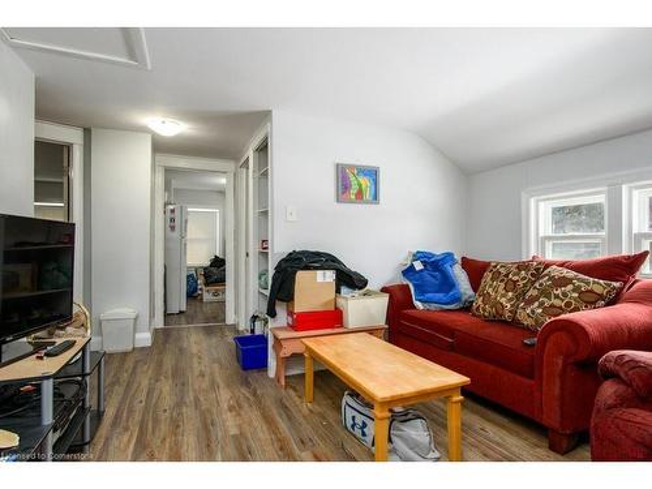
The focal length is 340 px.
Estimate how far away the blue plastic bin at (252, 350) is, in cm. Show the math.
Opposite edges: (250, 333), (250, 370)
Real span: about 30.5 cm
Apparent span = 370 - 333 = 37 px
Depth = focal length * real span / apparent span = 340 * 30.5 / 37 = 280.3 cm
